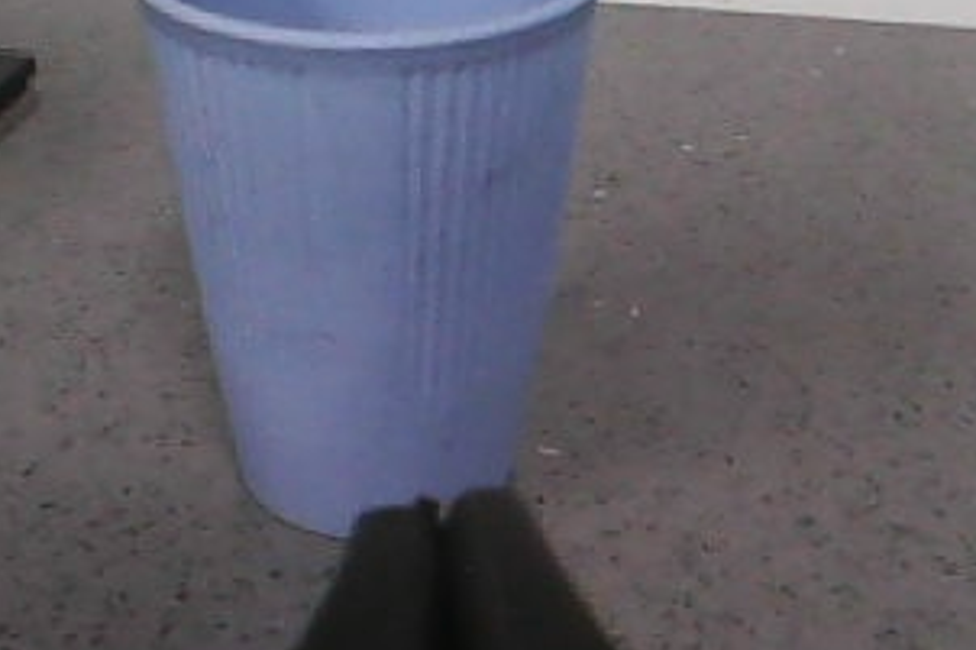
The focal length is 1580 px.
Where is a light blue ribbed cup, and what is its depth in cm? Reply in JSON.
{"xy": [370, 50], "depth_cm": 23.5}
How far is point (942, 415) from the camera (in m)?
0.337
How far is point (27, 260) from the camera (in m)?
0.394
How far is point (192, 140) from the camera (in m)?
0.262
